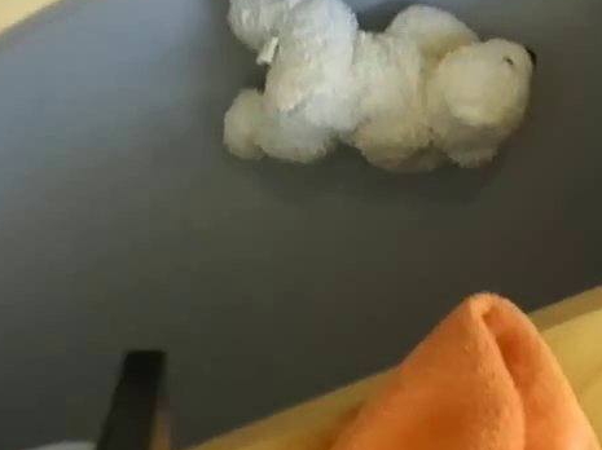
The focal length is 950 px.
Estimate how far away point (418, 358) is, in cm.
40.9
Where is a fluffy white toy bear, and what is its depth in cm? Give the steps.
Location: (413, 92)
Endpoints: (259, 61), (530, 84)
Apparent size = √((530 - 259)² + (84 - 61)²) = 272 px
Real size ≈ 16.4 cm
Depth = focal length × real size / apparent size = 950 × 16.4 / 272 = 57.3 cm
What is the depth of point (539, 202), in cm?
64.3
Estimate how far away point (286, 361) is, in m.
0.720
